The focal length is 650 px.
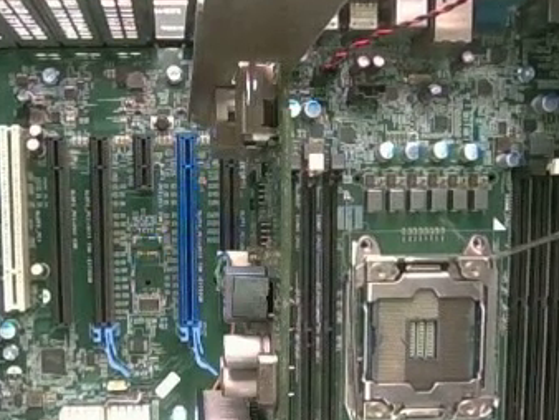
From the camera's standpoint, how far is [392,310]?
0.326 m

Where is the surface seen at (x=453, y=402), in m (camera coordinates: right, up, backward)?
(0.087, -0.097, -0.331)

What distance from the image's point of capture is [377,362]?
1.066 ft

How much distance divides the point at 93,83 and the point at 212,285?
112 mm

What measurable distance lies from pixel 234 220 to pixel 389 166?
0.080 m

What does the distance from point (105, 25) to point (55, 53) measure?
0.043 metres

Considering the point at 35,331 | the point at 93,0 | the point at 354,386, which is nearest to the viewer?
the point at 93,0

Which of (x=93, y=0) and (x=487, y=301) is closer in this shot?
(x=93, y=0)

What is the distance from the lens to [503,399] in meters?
0.339

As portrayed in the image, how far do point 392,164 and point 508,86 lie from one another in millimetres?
68

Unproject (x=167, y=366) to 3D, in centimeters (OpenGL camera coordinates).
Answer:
(-5.5, -7.7, -31.1)

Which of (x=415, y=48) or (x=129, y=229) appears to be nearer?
(x=129, y=229)

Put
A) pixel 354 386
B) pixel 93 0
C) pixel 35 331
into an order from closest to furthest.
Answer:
pixel 93 0 < pixel 35 331 < pixel 354 386

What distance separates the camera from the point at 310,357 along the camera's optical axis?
0.321m

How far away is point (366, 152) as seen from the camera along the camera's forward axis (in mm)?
328

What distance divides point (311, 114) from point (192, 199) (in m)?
0.068

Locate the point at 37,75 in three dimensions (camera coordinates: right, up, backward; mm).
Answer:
(-115, 64, -303)

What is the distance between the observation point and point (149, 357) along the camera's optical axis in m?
0.309

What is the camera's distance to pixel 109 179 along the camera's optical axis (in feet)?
1.007

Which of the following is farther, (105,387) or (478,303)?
(478,303)

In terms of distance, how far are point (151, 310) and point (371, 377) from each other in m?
0.114

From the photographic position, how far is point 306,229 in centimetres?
32.0

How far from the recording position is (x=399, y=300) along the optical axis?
32.7cm
